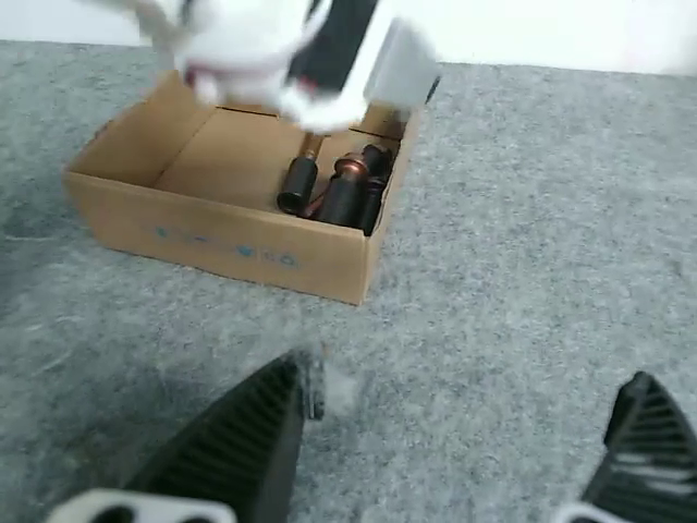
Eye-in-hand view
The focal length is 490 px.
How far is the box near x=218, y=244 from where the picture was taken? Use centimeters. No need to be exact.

24 centimeters

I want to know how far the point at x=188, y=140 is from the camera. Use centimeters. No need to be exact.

35 centimeters

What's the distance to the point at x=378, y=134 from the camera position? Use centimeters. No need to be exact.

37 centimeters

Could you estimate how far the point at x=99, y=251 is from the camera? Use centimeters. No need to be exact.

27 centimeters

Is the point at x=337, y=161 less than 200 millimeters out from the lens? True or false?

False

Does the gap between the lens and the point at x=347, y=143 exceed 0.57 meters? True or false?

False

